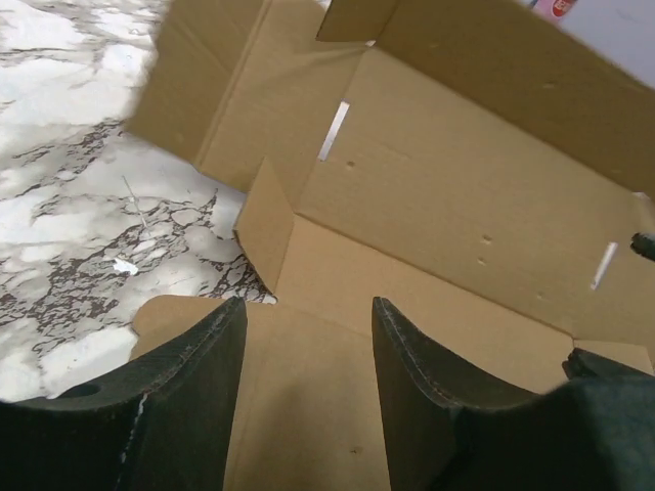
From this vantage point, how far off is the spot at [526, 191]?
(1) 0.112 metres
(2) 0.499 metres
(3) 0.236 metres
3
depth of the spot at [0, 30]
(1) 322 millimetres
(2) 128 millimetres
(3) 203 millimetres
3
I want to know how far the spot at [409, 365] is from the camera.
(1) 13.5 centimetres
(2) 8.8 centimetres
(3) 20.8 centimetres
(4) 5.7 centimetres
2
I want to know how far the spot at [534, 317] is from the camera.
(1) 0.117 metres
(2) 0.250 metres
2
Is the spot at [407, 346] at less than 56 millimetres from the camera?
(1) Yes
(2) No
2
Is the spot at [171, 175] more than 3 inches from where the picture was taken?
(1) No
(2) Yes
2
